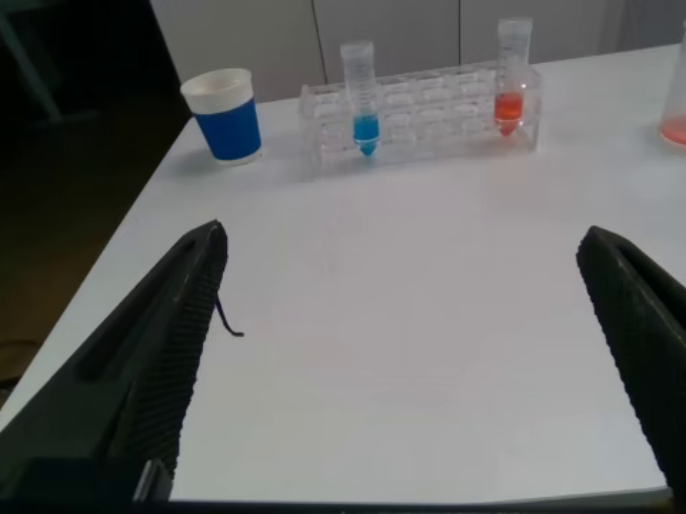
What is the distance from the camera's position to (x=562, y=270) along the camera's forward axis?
33.5 cm

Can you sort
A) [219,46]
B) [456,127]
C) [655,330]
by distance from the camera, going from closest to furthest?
[655,330], [456,127], [219,46]

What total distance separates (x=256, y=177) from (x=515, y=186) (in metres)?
0.27

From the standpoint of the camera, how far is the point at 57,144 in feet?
9.19

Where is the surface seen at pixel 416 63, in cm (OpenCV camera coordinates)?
(21.8, -57.3, 135.3)

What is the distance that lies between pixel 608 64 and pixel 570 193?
0.32 m

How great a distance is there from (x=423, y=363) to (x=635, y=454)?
0.402 feet

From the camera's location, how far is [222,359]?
32.6 cm

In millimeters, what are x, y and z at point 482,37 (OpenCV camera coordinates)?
(385, -606, 1254)

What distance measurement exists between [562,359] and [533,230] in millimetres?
128

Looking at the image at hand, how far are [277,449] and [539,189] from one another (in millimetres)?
314

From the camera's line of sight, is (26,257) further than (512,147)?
Yes

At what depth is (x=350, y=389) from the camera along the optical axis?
0.29 m

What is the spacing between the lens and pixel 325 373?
0.30 m

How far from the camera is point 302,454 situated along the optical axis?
0.863 feet

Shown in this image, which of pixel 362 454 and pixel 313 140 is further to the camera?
pixel 313 140

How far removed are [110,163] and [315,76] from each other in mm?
1626

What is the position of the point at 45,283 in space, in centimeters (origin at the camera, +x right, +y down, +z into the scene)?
(-113.5, 10.0, 178.7)

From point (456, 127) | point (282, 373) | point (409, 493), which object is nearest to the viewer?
point (409, 493)

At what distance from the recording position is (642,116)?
48.6cm

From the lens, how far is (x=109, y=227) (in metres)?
2.02

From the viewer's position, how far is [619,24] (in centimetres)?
100.4

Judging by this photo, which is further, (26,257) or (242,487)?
(26,257)
